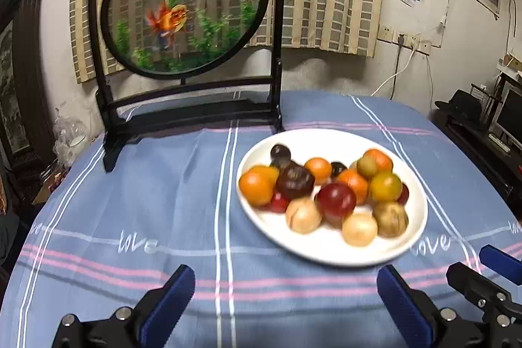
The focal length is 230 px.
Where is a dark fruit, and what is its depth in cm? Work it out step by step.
Position in the image: (296, 181)
Edge pixels: (279, 175), (312, 191)
Span in the image = sqrt((312 - 279)^2 + (191 - 175)^2) = 37 px
Real span ≈ 4.0 cm
Depth = focal length * real span / span in the image = 230 * 4.0 / 37 = 24.9 cm
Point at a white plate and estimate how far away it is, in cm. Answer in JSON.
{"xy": [325, 246], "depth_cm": 24.3}
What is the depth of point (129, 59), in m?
0.27
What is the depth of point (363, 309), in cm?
19.7
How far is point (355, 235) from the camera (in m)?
0.23
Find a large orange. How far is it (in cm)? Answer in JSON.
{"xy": [349, 176], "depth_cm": 26.7}
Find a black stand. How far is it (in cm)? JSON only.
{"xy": [119, 131], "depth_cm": 36.0}
